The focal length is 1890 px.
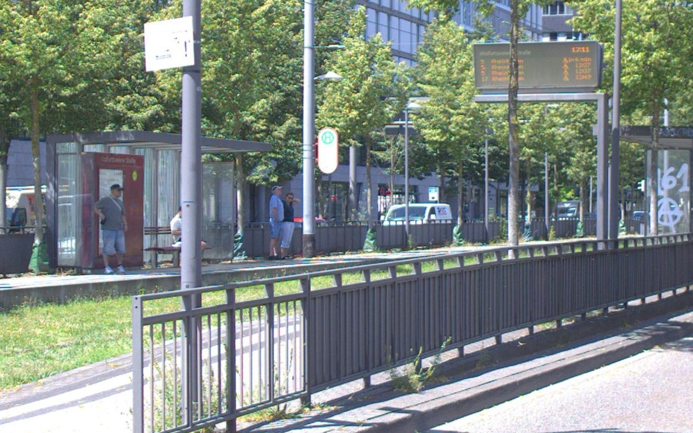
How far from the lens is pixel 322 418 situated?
1348 cm

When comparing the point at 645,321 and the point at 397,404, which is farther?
the point at 645,321

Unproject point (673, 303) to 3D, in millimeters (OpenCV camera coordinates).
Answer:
(4544, 1200, 26343)

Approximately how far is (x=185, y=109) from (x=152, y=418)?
5122 centimetres

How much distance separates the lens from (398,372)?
15.0m

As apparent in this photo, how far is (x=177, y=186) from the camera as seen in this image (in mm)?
39750

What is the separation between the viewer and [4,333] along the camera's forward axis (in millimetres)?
24588

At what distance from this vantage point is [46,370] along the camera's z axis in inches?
748

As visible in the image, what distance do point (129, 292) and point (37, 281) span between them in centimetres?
430

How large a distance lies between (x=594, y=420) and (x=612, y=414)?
52 centimetres

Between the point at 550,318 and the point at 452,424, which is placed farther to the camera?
the point at 550,318

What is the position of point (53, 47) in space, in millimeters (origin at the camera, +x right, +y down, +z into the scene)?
(-5507, -3168, 35506)

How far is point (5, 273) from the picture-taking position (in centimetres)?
3299

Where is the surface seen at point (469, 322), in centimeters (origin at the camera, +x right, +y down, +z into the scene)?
(108, 93, 1656)

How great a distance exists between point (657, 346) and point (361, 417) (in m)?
9.33

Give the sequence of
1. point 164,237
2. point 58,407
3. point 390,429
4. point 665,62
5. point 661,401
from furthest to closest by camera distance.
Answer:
point 164,237 > point 665,62 > point 661,401 > point 58,407 > point 390,429

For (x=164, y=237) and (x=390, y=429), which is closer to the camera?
(x=390, y=429)

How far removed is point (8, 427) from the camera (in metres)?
13.9

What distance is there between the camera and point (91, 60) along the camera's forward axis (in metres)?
34.7

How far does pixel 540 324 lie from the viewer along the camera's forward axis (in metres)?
18.8

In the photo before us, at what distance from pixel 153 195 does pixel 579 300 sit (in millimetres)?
18757

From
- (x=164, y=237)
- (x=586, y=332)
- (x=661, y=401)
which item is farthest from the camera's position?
(x=164, y=237)

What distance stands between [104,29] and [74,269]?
15.4 feet
